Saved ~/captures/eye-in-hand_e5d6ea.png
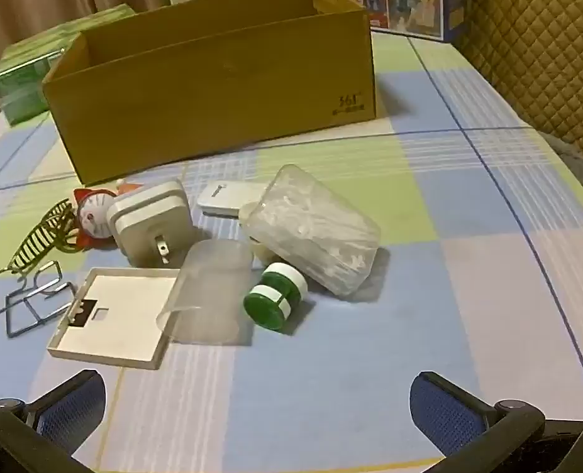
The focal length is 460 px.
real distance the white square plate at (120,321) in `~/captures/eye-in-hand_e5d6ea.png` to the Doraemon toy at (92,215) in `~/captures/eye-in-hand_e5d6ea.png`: 0.105 m
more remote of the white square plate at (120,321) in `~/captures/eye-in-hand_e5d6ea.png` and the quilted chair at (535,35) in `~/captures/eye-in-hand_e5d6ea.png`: the quilted chair
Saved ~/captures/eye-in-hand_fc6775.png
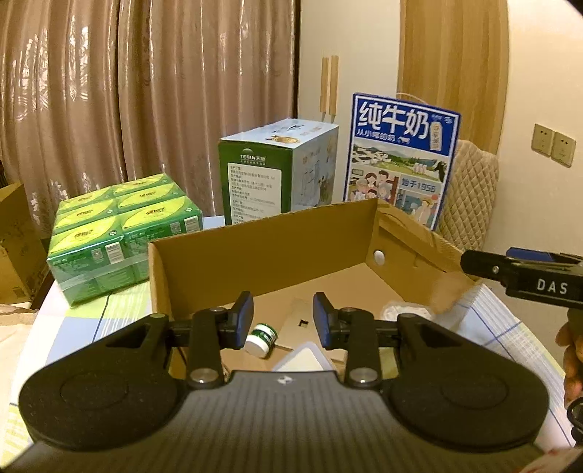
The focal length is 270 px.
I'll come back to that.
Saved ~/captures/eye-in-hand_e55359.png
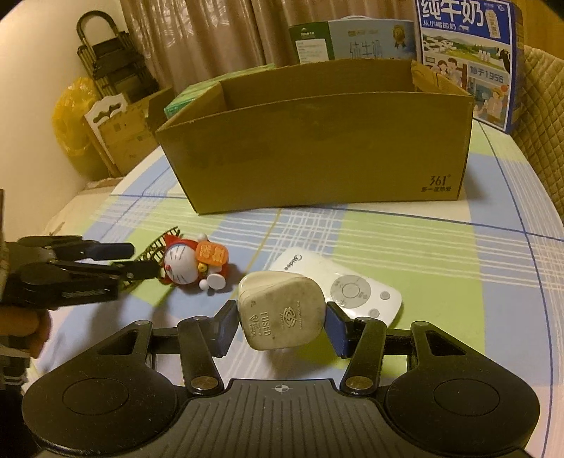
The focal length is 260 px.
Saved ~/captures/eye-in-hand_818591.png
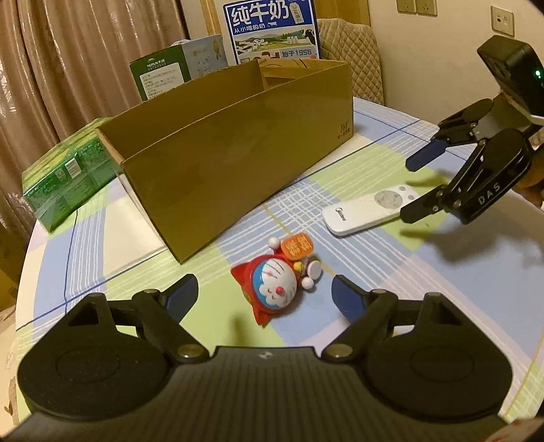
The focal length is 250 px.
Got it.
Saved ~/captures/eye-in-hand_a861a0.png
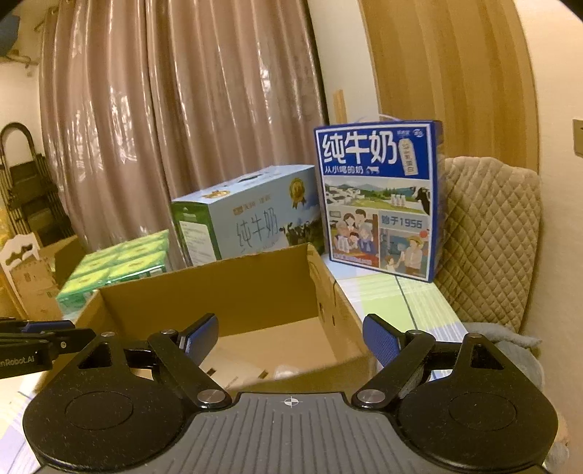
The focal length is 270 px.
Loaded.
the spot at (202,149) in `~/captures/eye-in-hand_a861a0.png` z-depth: 1.303 m
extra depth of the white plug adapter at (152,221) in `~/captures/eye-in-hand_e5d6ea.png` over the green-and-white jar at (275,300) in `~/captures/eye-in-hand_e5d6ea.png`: 0.047 m
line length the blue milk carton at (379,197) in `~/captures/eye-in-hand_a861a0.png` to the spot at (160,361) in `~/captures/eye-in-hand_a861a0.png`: 0.445 m
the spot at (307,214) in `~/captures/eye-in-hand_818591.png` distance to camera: 0.285 m
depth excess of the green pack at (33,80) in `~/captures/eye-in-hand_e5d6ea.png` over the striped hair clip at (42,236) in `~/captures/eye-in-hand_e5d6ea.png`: 0.223 m
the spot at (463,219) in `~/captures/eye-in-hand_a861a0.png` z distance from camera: 0.506 m
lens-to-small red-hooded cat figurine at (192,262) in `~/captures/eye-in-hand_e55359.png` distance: 0.236 m
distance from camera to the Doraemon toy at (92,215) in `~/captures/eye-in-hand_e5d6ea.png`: 0.374 m
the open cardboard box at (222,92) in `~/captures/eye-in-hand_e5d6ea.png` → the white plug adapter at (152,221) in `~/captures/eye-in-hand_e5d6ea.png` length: 0.181 m
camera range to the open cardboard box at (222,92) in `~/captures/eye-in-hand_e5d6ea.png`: 0.455 m
